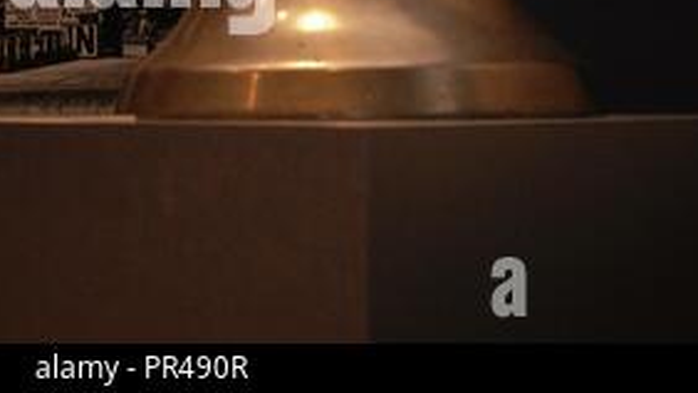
The object referred to as the bell lip is roughly 0.4m long.
The bell lip is at a depth of 1.6m.
